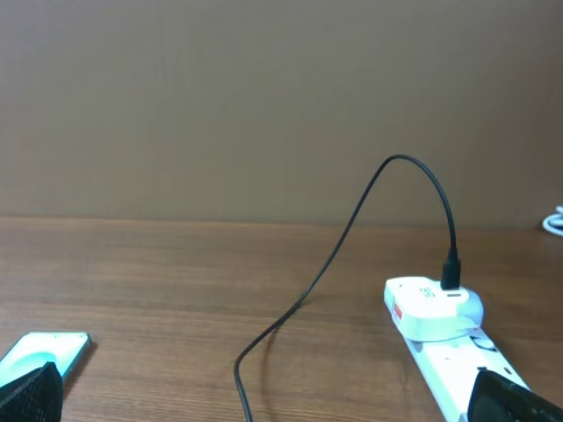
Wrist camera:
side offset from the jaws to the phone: 206 mm to the left
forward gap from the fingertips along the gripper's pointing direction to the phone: 234 mm
